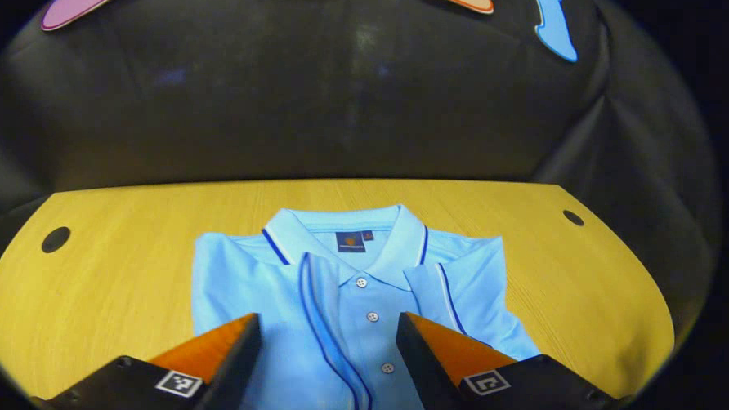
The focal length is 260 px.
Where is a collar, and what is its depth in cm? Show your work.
Pixel: (292, 225)
Edge pixels: (267, 236), (425, 249)
Size in the image = sqrt((425 - 267)**2 + (249 - 236)**2) = 159 px
Actual size ~ 14.5 cm
Distance from the camera = focal length * actual size / size in the image = 260 * 14.5 / 159 = 23.7 cm
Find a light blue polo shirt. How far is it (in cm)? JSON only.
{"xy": [317, 404], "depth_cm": 10.9}
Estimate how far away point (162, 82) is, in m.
0.206
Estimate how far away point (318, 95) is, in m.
0.263
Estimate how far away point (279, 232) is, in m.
0.236
